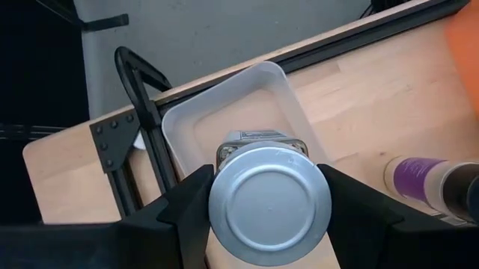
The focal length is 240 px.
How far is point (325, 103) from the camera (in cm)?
27.8
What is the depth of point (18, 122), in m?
0.810
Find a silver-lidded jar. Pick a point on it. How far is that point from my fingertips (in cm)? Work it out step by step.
Where the fingertips would meet: at (263, 179), depth ≈ 11.0 cm
Silver-lidded jar: at (270, 195), depth ≈ 8.4 cm
Forward = object depth - fingertip depth = 8.4 - 11.0 = -2.6 cm
Right of the fingertips ≈ 0.0 cm
Down from the fingertips ≈ 0.1 cm
Total distance = √(forward² + right² + down²) = √((-2.6)² + 0.0² + 0.1²) = 2.6 cm
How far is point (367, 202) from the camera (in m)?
0.070
